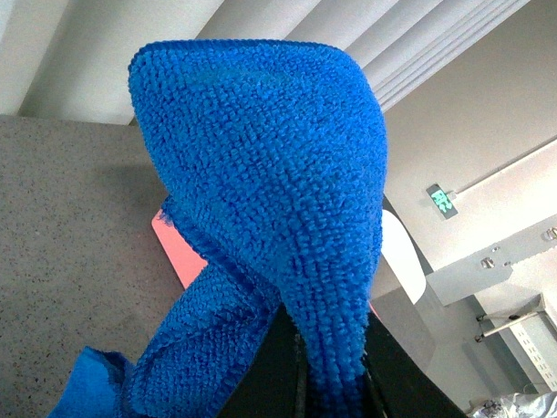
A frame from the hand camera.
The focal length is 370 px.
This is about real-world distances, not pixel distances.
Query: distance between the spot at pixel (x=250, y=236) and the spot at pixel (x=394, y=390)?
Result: Best guess: 0.043 metres.
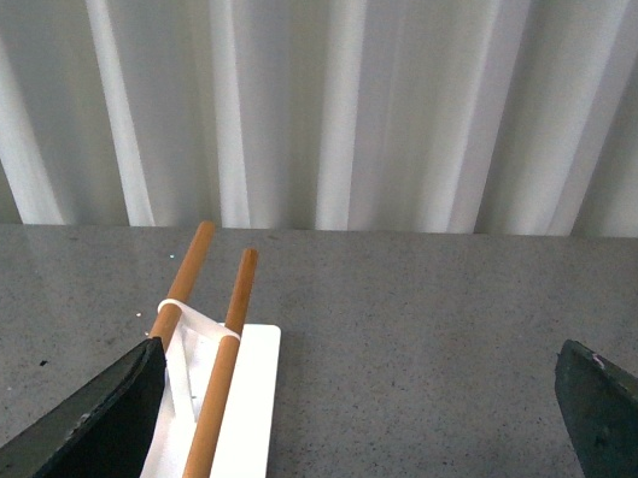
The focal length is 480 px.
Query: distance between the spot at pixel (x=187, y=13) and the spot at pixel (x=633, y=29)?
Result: Best guess: 0.532 metres.
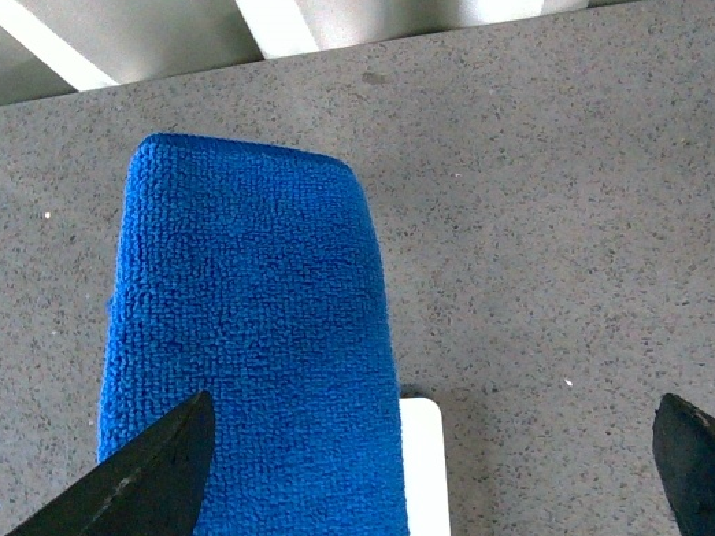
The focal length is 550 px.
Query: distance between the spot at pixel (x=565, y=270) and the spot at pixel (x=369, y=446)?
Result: Best guess: 0.189 metres.
